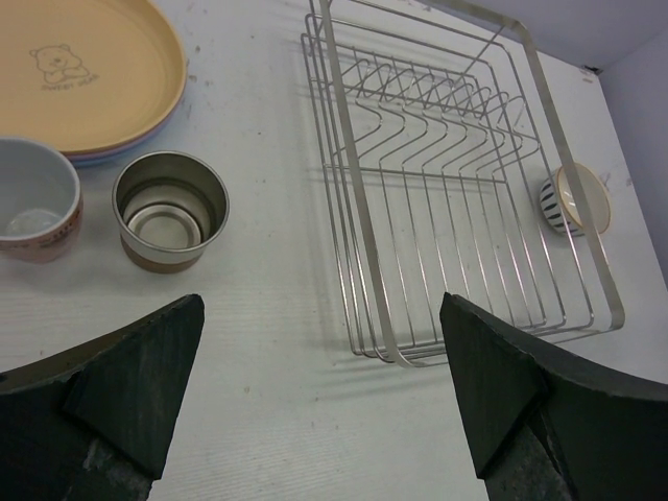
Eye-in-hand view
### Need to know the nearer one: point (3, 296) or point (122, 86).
Point (3, 296)

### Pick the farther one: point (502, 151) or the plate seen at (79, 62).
Point (502, 151)

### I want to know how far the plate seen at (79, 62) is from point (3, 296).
20.3 centimeters

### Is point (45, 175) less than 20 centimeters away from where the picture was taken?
No

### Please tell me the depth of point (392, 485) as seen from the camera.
37.9 centimeters

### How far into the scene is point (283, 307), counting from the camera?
38.3 centimeters

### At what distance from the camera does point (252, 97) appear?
43.6 centimeters

